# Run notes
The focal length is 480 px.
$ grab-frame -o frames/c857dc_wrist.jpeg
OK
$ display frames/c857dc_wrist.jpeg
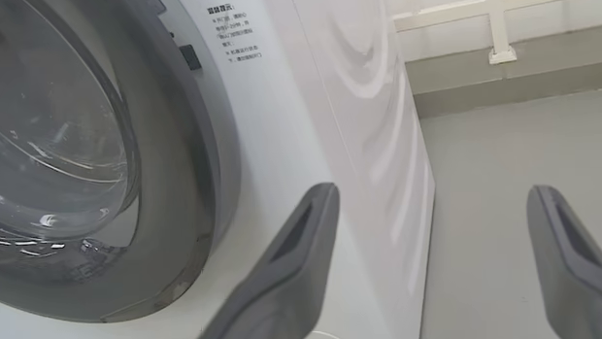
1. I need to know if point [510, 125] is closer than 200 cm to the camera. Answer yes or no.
yes
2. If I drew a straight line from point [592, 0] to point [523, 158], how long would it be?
60.7 cm
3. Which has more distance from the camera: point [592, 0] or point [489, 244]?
point [592, 0]
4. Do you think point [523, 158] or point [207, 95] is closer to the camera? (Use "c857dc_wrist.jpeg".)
point [207, 95]
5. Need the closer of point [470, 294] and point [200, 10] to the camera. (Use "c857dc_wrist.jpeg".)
point [200, 10]
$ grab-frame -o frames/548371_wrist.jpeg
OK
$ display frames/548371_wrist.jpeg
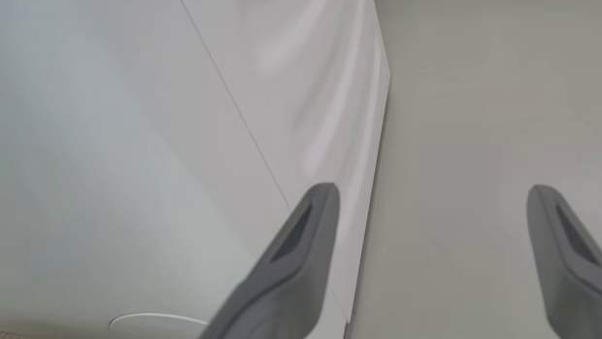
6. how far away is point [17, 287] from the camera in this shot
37.7 cm
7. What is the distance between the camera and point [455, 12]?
80.9 cm
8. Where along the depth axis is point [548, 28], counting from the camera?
69.7 cm
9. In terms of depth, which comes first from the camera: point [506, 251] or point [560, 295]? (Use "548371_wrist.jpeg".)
point [560, 295]
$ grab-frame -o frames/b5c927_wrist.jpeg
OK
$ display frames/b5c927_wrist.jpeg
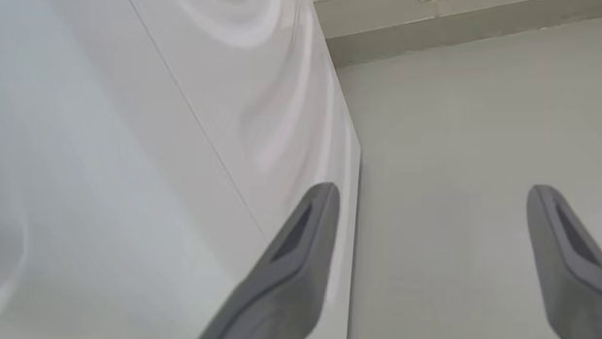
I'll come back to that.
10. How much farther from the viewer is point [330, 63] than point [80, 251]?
37.1 cm
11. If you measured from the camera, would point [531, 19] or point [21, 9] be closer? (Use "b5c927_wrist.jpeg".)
point [21, 9]
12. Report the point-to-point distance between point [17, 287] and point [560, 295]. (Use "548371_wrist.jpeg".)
38.5 cm
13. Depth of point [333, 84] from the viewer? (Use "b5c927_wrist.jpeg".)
71.3 cm
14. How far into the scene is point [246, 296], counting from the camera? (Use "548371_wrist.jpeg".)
8.1 cm
